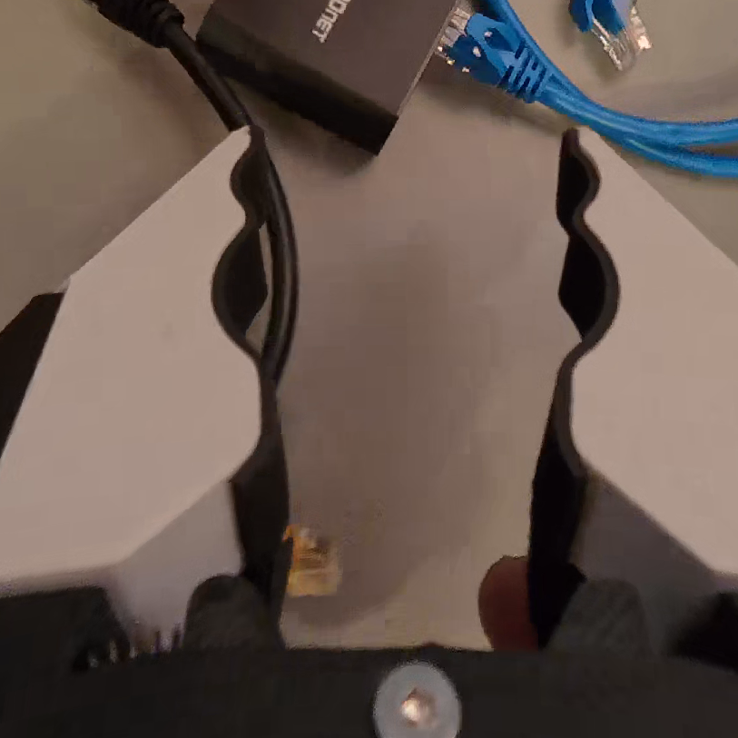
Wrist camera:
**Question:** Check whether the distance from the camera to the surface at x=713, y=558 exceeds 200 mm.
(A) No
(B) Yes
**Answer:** A

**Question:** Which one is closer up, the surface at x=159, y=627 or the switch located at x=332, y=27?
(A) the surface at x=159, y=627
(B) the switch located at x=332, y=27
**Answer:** A

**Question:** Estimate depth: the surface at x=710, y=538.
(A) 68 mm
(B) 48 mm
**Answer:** A

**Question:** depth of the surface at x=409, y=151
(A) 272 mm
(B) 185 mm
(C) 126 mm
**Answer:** B

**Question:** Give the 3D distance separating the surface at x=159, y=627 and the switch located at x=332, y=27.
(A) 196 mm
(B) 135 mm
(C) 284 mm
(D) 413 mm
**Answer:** B

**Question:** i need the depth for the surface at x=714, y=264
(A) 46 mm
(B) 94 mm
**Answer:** B

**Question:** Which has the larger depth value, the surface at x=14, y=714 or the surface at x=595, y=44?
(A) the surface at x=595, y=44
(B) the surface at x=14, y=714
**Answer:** A

